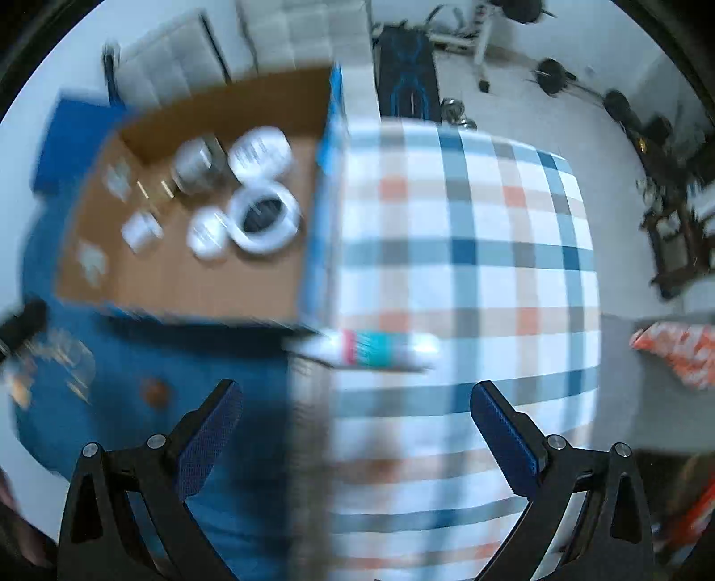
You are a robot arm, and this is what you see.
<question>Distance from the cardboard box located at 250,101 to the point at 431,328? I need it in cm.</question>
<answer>About 31 centimetres</answer>
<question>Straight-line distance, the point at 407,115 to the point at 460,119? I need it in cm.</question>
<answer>About 28 centimetres</answer>
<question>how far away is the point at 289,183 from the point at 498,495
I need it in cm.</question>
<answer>About 41 centimetres</answer>
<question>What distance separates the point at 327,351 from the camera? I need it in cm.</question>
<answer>About 23 centimetres</answer>
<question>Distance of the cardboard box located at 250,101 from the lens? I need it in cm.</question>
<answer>About 23 centimetres</answer>
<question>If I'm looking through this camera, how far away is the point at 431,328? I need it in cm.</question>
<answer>About 24 centimetres</answer>
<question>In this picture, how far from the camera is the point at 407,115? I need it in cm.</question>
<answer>About 98 centimetres</answer>
